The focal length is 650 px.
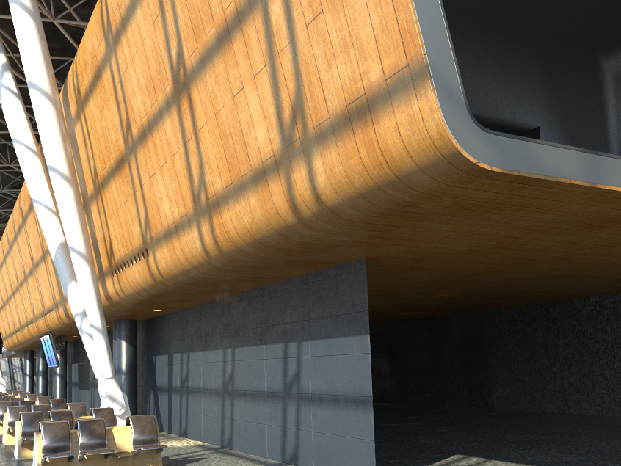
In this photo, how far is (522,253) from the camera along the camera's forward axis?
8.97 metres

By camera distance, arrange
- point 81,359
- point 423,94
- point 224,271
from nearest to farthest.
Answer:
point 423,94
point 224,271
point 81,359

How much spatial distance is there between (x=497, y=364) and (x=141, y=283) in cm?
1283

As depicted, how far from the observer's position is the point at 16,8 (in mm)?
13258

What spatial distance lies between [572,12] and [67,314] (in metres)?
15.3

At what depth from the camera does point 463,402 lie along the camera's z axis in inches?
854

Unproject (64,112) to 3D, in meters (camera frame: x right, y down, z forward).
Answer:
(-5.38, -2.62, 14.33)

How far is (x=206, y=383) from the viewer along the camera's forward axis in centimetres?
1369

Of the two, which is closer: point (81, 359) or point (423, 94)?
point (423, 94)

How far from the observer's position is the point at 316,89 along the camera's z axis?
20.2 ft

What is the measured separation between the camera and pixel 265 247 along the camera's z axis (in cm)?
810

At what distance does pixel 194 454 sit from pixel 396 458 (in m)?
3.81

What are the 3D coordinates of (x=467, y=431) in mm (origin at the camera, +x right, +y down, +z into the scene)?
(3567, 4482, 14411)

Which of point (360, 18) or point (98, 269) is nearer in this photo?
point (360, 18)

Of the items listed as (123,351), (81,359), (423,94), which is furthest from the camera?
(81,359)

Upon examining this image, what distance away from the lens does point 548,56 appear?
15080mm

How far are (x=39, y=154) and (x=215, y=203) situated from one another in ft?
32.5

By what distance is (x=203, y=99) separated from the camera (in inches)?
325

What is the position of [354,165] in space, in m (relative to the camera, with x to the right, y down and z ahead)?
(0.39, -0.60, 5.89)

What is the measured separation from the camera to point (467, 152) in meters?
4.99

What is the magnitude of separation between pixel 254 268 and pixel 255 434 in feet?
12.2

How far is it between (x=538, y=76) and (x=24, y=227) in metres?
17.1

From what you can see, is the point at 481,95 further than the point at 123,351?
No
